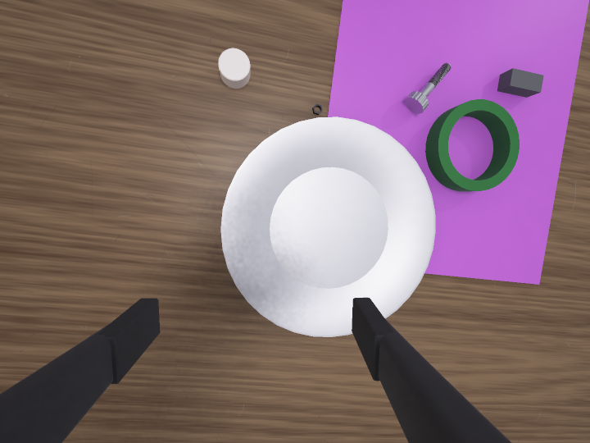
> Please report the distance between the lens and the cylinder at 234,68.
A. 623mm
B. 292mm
B.
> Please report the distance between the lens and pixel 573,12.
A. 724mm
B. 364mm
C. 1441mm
B.
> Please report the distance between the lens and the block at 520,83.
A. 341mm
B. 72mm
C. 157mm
A.
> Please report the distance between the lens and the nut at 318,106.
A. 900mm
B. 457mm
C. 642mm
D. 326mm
D.
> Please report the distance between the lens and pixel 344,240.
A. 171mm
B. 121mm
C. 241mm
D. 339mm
D.
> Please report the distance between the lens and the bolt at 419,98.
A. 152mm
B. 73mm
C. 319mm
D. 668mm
C.
